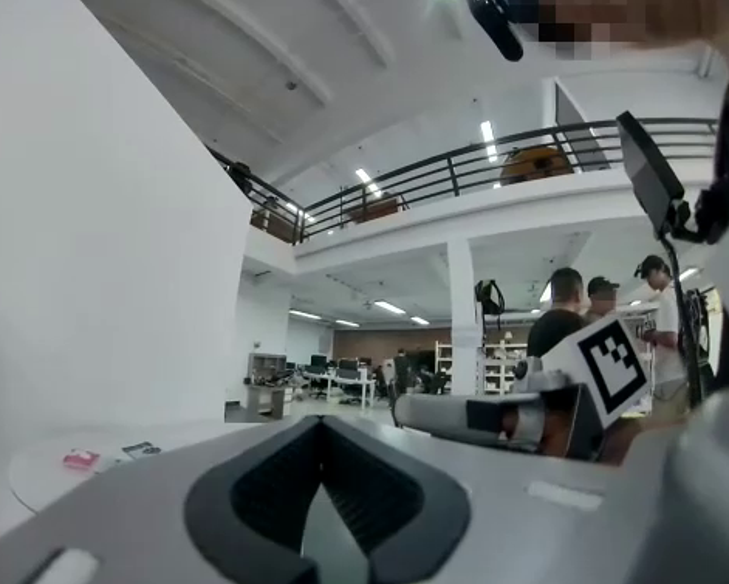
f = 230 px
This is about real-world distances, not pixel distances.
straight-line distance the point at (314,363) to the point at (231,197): 5.03 meters
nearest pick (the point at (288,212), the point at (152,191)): the point at (152,191)
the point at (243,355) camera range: 3.62 meters
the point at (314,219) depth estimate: 4.02 meters
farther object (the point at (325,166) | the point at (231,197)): the point at (325,166)
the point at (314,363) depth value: 5.59 meters
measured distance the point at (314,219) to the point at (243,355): 2.76 meters
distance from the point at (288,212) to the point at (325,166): 2.74 meters
